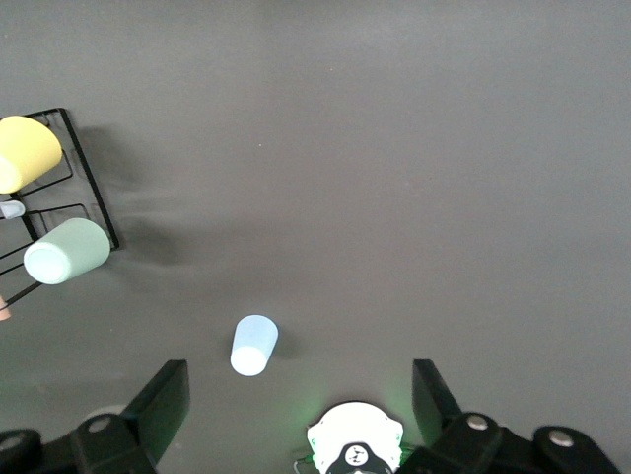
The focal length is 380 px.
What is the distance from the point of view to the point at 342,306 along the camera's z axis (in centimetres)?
67.4

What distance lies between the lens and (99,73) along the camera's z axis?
1.790 ft

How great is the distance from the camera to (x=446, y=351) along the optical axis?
704mm

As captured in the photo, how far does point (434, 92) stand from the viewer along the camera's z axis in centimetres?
55.0

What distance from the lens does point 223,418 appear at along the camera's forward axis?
30.13 inches

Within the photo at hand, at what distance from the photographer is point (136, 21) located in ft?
1.712

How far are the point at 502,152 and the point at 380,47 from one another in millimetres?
242

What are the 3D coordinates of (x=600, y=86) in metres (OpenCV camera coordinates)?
(0.408, -0.219, 0.545)

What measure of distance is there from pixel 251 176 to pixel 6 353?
0.590m

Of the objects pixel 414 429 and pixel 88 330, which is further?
pixel 414 429

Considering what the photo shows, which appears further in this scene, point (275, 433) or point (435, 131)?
point (275, 433)

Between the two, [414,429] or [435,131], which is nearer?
[435,131]

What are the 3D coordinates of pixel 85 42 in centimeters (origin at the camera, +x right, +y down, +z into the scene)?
(-32.8, -27.5, 53.2)

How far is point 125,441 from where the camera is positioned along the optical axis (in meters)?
0.098

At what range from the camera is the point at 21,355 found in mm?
717

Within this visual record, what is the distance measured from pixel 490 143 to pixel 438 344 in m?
0.362

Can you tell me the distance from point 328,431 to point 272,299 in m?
0.273

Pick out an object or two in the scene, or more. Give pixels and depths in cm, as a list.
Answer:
- yellow cup [25, 153]: 45.8 cm
- mint cup [66, 250]: 48.0 cm
